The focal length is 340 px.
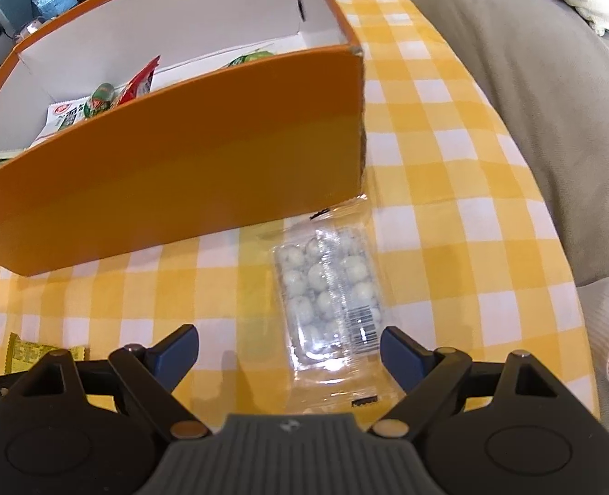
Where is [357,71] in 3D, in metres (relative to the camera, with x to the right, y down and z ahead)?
(0.021, -0.067, 0.118)

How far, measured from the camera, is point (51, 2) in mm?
1281

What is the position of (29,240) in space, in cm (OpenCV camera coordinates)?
(-18.5, -0.5, 17.7)

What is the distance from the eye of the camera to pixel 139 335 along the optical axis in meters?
0.194

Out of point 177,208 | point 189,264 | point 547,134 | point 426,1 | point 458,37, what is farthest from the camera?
point 426,1

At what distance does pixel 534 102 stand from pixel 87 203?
0.460 m

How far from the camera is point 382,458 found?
4.8cm

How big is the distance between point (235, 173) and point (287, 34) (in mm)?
218

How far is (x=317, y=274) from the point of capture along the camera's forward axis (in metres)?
0.186

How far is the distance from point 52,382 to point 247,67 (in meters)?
0.118

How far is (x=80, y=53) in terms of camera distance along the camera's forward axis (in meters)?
0.251

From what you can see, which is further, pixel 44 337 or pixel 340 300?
pixel 44 337

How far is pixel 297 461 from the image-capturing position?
0.048 m

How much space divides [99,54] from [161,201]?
232 millimetres

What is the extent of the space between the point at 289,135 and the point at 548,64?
0.394m

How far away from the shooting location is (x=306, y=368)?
175 millimetres

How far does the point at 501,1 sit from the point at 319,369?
55.3 cm

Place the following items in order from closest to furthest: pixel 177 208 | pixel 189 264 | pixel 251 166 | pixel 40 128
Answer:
pixel 251 166 → pixel 177 208 → pixel 189 264 → pixel 40 128

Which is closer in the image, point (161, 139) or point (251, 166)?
point (161, 139)

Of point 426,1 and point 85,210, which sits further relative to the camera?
point 426,1

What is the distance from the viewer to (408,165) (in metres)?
0.218

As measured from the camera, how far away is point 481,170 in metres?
0.211

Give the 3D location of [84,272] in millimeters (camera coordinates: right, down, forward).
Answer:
(-163, 18, 218)
